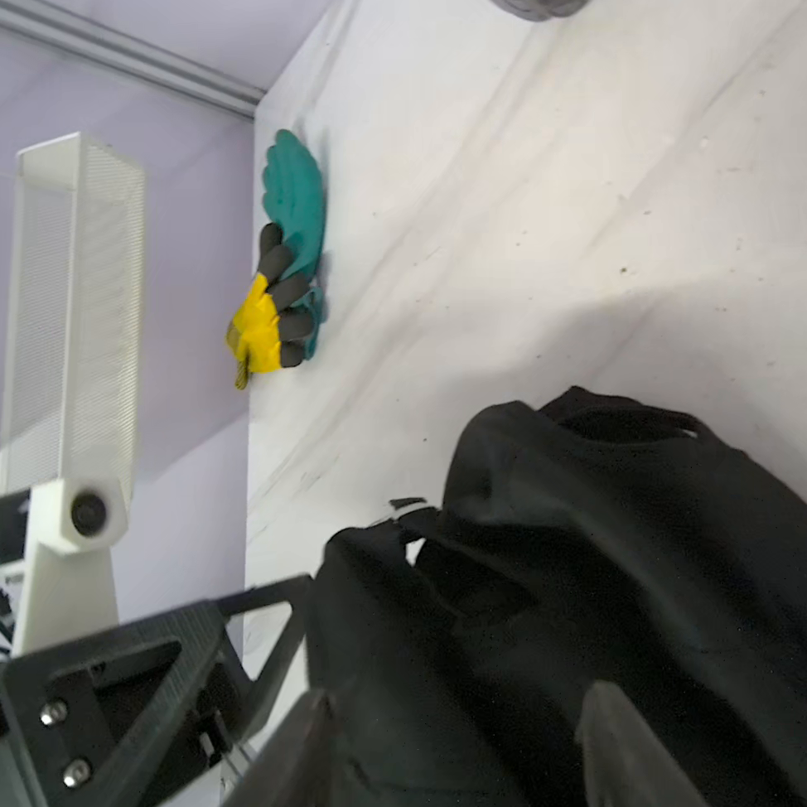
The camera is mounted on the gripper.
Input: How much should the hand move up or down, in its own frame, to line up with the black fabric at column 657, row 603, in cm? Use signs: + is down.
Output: 3.9
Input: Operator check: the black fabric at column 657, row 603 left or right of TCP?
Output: right
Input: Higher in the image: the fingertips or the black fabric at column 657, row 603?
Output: the black fabric at column 657, row 603
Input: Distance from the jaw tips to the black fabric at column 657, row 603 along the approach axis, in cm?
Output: 6.5
